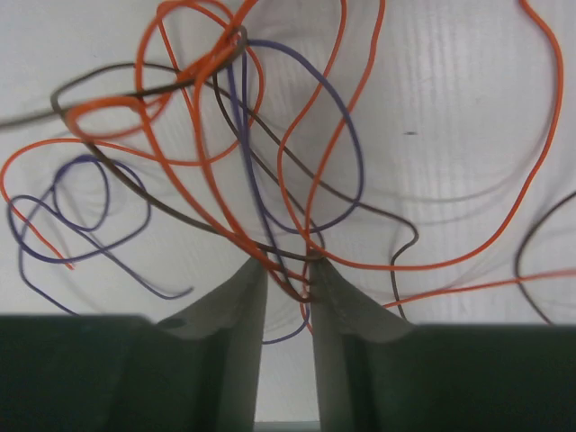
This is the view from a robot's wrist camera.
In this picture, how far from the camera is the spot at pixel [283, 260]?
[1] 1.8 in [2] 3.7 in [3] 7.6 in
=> 3
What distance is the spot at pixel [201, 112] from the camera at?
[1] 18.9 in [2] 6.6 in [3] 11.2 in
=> 2
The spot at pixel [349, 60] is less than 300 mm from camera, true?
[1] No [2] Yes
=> 2
